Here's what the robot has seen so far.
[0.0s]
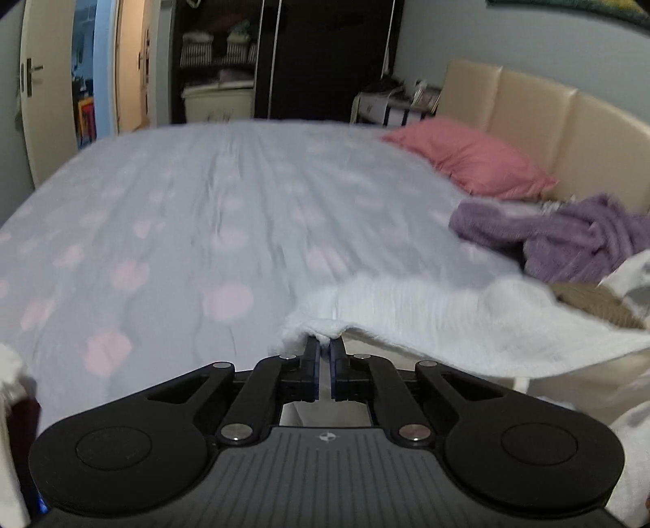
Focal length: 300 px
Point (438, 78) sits 1.633 m from the camera.
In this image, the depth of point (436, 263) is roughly 0.541 m.
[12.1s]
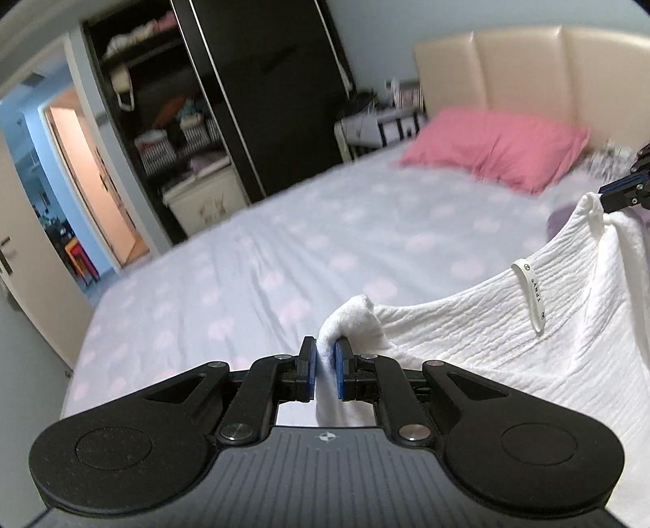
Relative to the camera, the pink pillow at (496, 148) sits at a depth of 0.829 m.
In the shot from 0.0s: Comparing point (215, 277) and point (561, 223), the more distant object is point (561, 223).
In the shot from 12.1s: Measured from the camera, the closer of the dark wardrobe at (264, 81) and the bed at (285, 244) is the bed.
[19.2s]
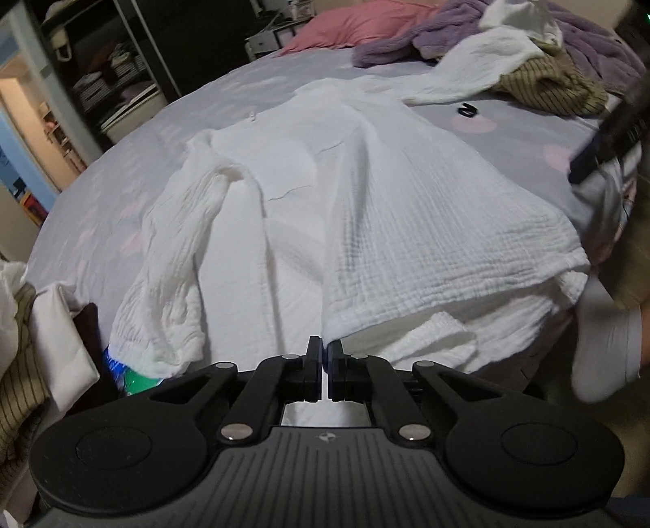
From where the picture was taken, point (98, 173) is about 0.892 m away.
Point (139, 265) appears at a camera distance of 0.354 m.
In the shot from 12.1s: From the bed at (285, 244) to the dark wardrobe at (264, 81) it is 1.646 m.
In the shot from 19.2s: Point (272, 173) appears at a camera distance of 0.381 m.
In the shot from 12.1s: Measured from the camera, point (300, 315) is 0.582 m away.
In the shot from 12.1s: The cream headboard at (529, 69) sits 0.813 m from the camera.
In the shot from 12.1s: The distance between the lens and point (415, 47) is 1.277 m.
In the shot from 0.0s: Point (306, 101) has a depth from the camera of 2.108 m.
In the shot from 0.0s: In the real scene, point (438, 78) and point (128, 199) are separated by 1.953 m, point to point.
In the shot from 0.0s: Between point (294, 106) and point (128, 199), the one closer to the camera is point (128, 199).
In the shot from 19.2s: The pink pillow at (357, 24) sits 0.886 m from the camera.
